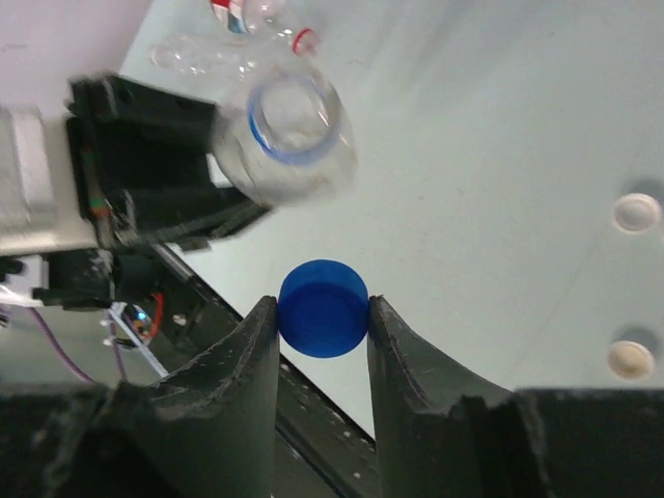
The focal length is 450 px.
### If you stretched a string from the surface at column 494, row 33 straight to the surface at column 143, row 200, how long would it be? A rough figure will do.
approx 37 centimetres

### what is distance of the surface at column 107, row 111 to the camera
A rough figure will do.
That's 20 centimetres.

### Of the surface at column 261, row 150 and the surface at column 494, row 33, which has the smaller depth?
The nearer one is the surface at column 261, row 150.

